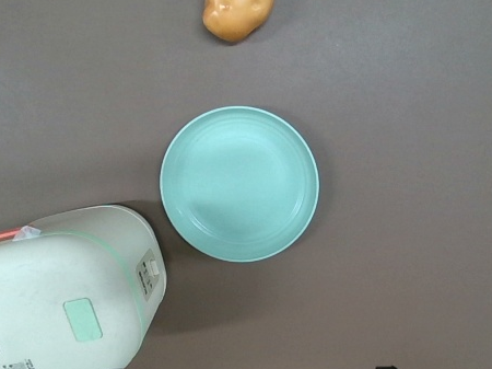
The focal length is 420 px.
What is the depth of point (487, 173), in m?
0.56
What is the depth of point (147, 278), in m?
0.48
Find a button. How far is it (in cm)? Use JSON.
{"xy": [83, 321], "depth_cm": 40.0}
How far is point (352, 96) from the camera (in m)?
0.53
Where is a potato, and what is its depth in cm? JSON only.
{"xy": [238, 3], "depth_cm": 44.9}
